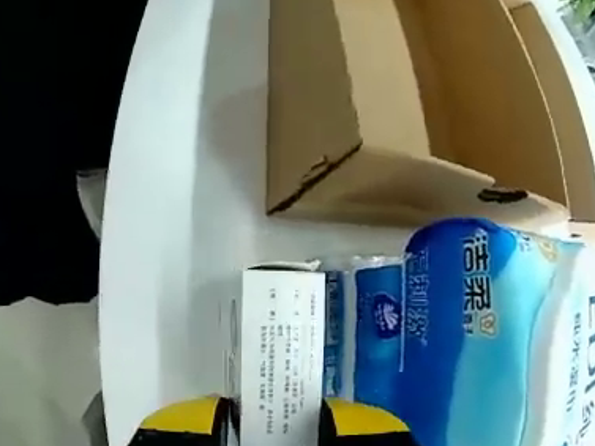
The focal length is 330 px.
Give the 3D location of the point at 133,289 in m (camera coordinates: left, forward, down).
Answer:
(0.076, 0.140, 0.030)

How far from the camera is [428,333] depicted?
102 millimetres

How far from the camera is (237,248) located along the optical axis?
164mm

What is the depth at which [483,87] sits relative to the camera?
0.695 ft

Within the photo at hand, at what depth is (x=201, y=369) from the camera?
14.5cm

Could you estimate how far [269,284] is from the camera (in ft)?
0.342

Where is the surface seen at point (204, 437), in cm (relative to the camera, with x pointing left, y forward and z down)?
(2.4, 7.3, 5.7)

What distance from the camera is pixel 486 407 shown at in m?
0.076

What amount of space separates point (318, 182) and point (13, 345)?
991 mm

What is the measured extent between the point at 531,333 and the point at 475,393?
0.025 m

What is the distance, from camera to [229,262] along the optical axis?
0.527ft

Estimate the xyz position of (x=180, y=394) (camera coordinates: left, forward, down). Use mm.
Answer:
(55, 138, 83)

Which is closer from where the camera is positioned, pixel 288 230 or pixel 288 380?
pixel 288 380

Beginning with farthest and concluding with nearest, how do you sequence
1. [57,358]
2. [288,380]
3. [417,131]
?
[57,358], [417,131], [288,380]

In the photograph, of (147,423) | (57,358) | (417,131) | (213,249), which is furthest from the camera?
(57,358)

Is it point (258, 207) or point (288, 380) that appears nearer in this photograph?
point (288, 380)

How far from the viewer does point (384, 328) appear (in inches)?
5.06

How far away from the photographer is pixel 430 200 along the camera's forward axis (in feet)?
0.460

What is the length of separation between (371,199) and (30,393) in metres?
1.011

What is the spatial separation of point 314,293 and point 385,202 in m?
0.061

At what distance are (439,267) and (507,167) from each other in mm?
150

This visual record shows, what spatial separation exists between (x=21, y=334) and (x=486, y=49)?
108.7 cm

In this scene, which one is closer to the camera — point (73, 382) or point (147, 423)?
point (147, 423)
